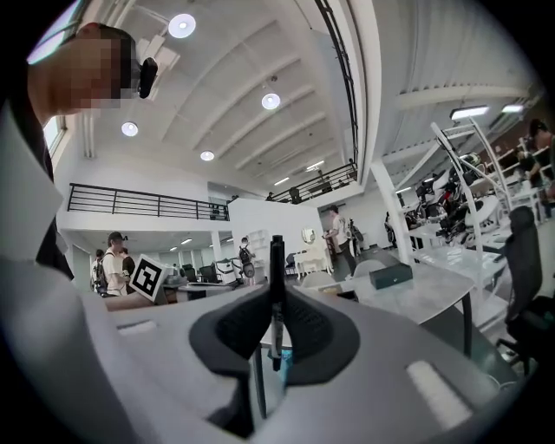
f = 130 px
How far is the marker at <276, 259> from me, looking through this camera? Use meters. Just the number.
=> 0.10
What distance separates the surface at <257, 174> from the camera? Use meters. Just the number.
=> 7.84
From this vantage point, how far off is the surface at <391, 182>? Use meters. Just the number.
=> 2.19
